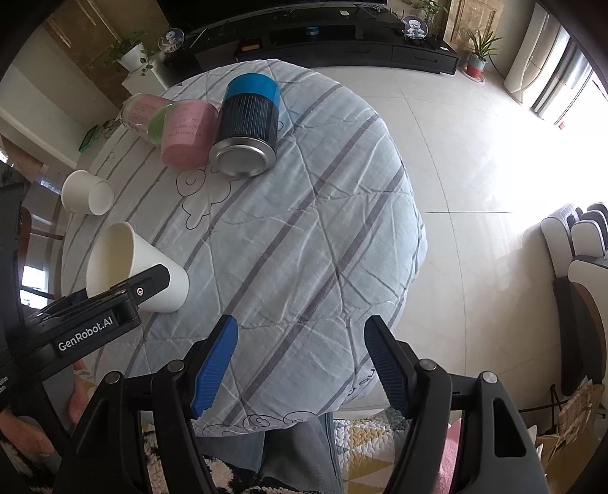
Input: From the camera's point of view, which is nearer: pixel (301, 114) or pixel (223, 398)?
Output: Pixel (223, 398).
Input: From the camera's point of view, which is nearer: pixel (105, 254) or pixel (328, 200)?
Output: Pixel (105, 254).
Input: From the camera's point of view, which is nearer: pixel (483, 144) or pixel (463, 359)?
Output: Pixel (463, 359).
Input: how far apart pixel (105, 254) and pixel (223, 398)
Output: 16.5 cm
